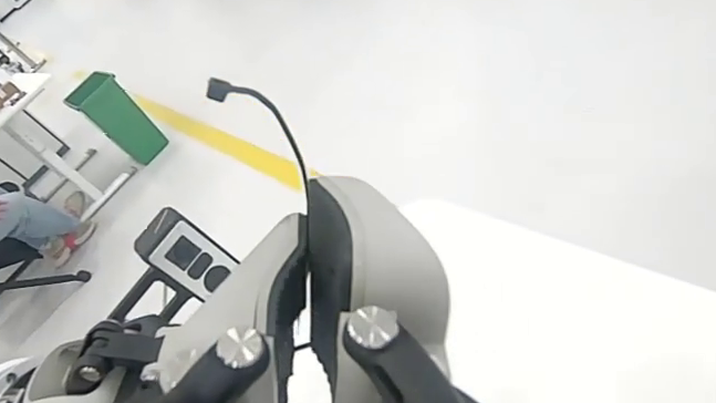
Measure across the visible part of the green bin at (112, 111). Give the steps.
Physical span ≈ 49.6 cm
Edge pixels: (81, 83), (161, 149)
Span in the image = √((161 - 81)² + (149 - 83)²) = 104 px
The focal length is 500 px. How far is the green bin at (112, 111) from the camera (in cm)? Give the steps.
Distance = focal length · physical span / span in the image = 500 · 49.6 / 104 = 238.5 cm
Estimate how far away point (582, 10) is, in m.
1.64
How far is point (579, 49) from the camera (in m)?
1.54
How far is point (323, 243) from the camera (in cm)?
11.2
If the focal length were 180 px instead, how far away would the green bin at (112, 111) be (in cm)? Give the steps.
Distance = focal length · physical span / span in the image = 180 · 49.6 / 104 = 85.8 cm
